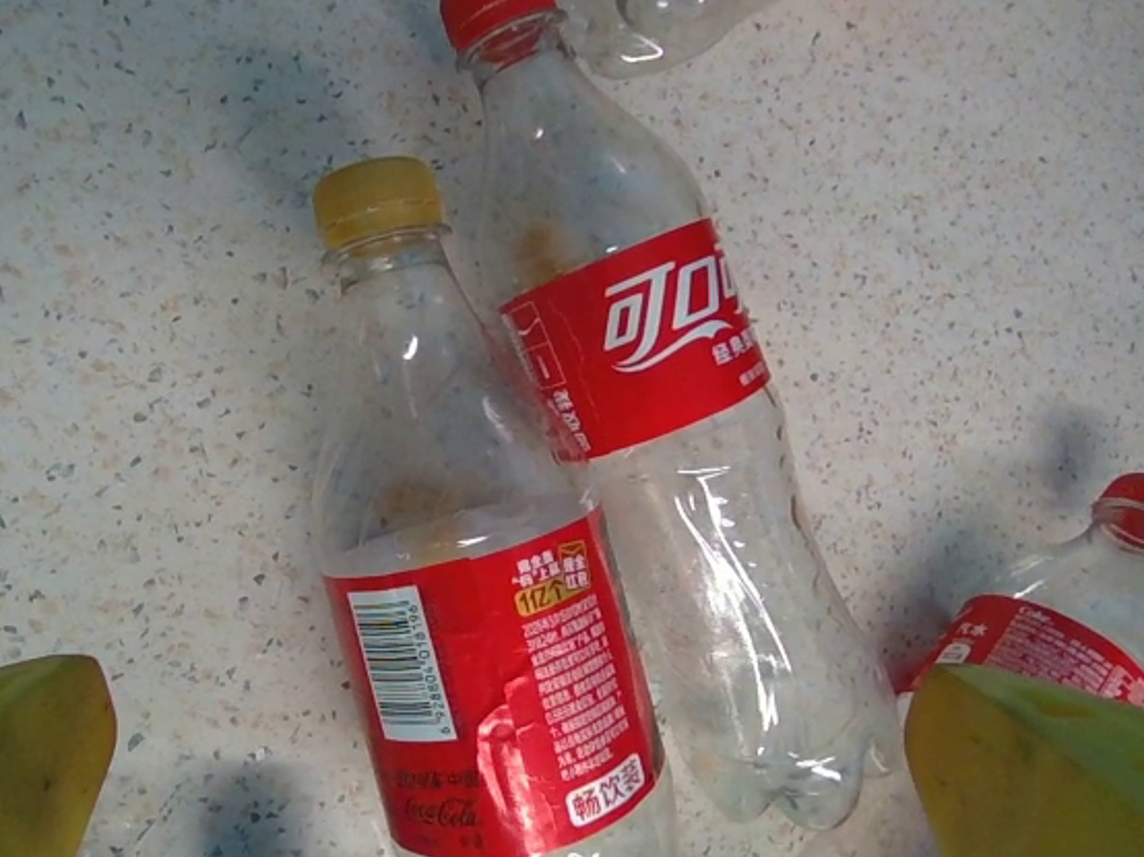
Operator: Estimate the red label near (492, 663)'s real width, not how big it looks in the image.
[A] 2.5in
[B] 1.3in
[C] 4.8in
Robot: A
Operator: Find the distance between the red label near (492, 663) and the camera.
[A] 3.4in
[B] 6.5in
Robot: B
